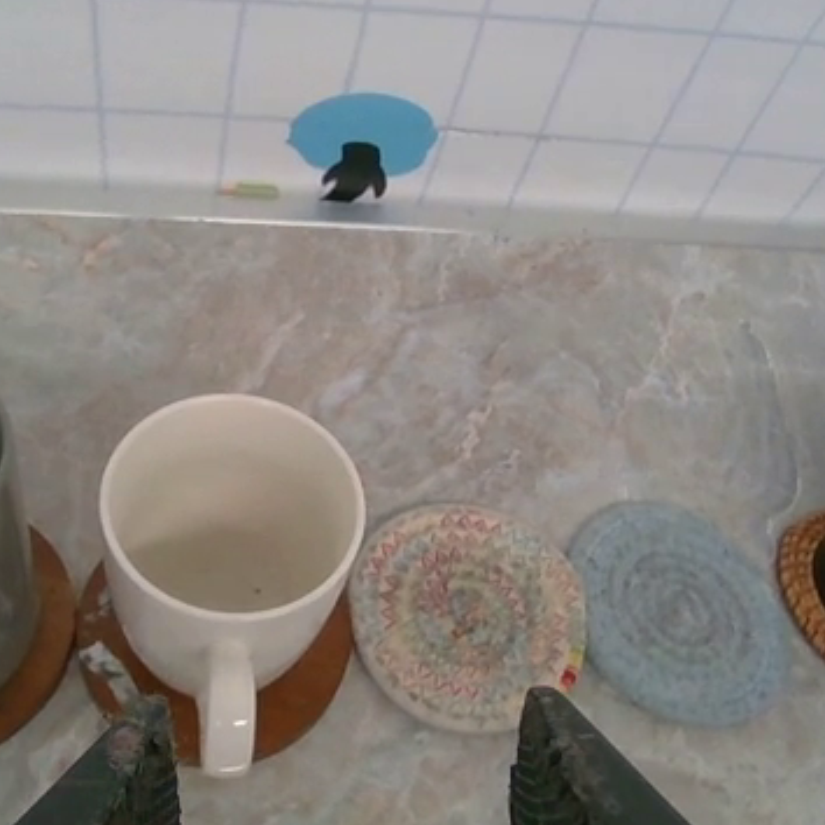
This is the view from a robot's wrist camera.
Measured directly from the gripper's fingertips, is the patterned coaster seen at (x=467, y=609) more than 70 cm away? nope
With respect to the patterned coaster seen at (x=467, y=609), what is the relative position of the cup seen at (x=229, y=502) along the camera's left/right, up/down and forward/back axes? left: 9.6 cm, up: 5.1 cm and back: 5.5 cm
